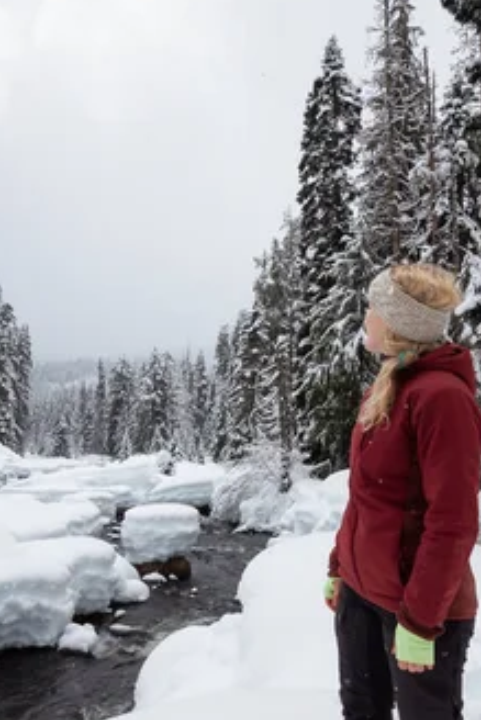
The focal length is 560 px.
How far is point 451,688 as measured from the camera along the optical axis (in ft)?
6.38

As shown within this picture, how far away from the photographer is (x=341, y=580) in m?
2.40

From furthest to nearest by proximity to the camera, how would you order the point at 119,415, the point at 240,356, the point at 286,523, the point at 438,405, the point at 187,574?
the point at 119,415 > the point at 240,356 > the point at 286,523 > the point at 187,574 > the point at 438,405

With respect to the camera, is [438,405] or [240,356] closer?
[438,405]

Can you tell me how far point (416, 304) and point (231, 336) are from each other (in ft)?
168

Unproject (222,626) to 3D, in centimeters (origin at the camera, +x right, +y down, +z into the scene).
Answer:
(-20, 307, 630)

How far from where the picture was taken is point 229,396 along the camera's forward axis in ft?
111

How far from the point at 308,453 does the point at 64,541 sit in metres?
11.9

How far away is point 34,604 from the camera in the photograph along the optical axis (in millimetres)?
8543

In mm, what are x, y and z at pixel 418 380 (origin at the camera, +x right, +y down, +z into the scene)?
(646, 80, 2026)

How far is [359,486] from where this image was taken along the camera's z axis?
221 cm

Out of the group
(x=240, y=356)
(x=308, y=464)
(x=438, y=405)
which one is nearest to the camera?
(x=438, y=405)

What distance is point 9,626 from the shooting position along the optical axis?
333 inches

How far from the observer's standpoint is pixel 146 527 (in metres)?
14.7

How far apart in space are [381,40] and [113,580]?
46.9ft

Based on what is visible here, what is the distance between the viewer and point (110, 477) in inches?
1113

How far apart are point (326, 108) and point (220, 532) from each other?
53.5 ft

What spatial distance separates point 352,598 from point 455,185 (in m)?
14.0

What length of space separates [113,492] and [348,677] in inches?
909

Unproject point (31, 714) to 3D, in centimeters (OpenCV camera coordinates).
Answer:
(-262, 448, 689)

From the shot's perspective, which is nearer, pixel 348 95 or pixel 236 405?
pixel 348 95

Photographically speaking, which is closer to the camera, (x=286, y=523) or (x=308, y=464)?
(x=286, y=523)

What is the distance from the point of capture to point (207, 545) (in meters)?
17.7
